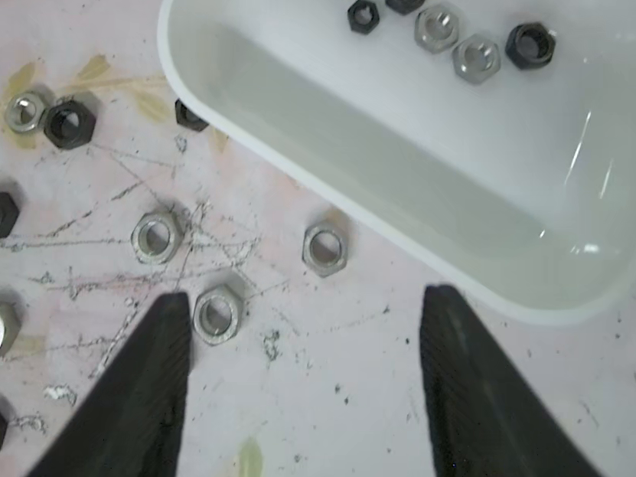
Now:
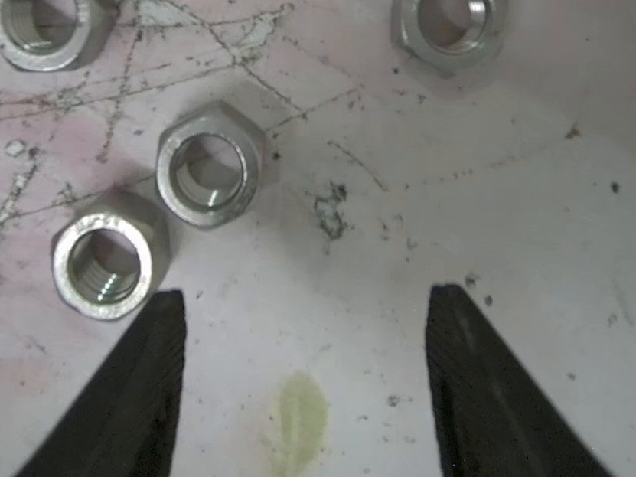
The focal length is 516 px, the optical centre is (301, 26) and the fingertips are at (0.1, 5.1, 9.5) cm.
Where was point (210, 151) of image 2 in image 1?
[217, 309]
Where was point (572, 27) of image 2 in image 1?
[384, 256]
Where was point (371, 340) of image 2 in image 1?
[287, 420]
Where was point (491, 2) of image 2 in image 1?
[343, 243]
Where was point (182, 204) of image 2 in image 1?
[203, 332]
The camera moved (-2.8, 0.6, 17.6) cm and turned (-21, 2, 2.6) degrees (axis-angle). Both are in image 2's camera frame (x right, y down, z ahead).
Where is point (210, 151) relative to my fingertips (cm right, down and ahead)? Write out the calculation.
In image 1: (217, 309)
Lens distortion: small, but non-square pixels can throw off triangulation
Estimated depth ≈ 12.6 cm
Right of the camera ≈ -2.2 cm
Down from the camera ≈ 2.9 cm
From the fingertips = (right, down, depth) − fingertips = (-2.2, 2.9, 12.6) − (0.1, 5.1, 9.5) = (-2.3, -2.2, 3.1) cm
Between the fingers? no
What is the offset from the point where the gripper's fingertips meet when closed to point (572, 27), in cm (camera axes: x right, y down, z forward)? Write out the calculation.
In image 1: (384, 256)
Lens distortion: small
Without the rotation = (384, 256) rotated by (21, -2, -2.6) degrees = (365, 50)
Disparity in x = 365 − 572 = -207 px
Pixels from centre = 365 − 301 = 64 px
Depth = (focal length × move right − pixels from centre × move ahead) / disparity = (516 × (-2.8) − 64 × 17.6) / (-207) = (-1444.8 − 1126.4) / (-207) = -2571.2 / (-207) = 12.4 cm
Right of the camera = (x − centre x) × depth / focal length = (572 − 301) × 12.4 / 516 = 6.5 cm
Down from the camera = (y − centre y) × depth / focal length = (27 − 26) × 12.4 / 516 = 0.0 cm
From the fingertips = (right, down, depth) − fingertips = (6.5, 0.0, 12.4) − (0.1, 5.1, 9.5) = (6.4, -5.1, 2.9) cm
Between the fingers? no
